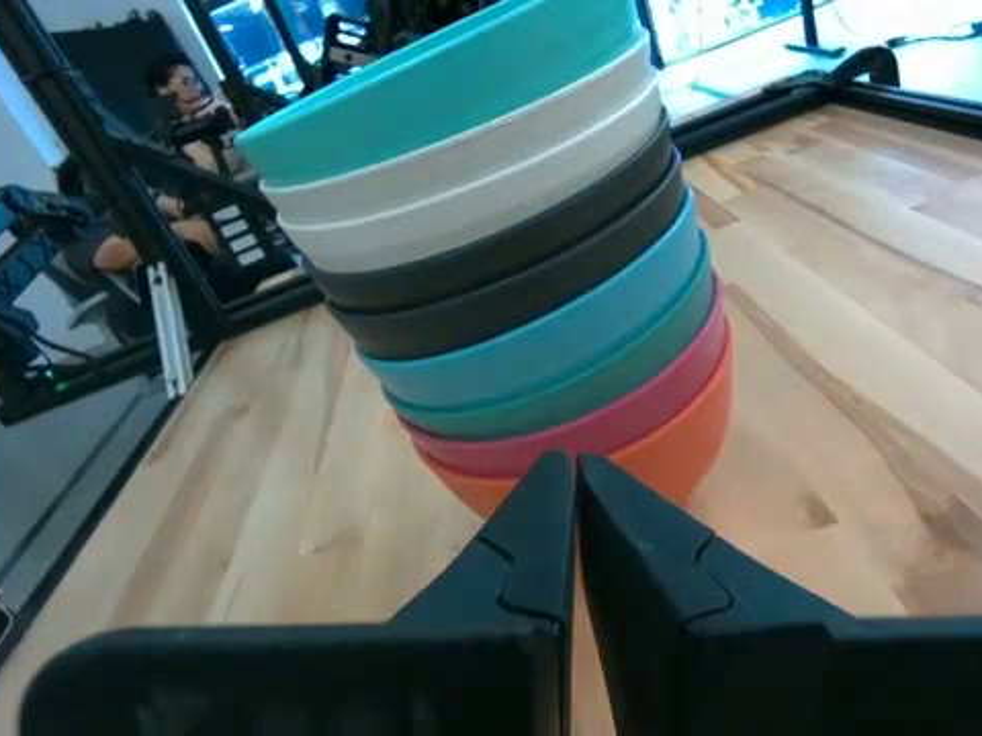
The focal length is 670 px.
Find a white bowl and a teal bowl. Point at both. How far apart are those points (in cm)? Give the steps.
White bowl: at (461, 160), depth ≈ 17.1 cm
Teal bowl: at (524, 48), depth ≈ 16.4 cm
Gap across the image ≈ 3.0 cm
Depth gap = 17.1 - 16.4 = 0.7 cm
Distance = √(gap across the image² + depth gap²) = √(3.0² + 0.7²) = 3.1 cm
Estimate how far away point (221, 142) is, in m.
1.82
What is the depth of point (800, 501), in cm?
28.2
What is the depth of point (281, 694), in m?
0.04
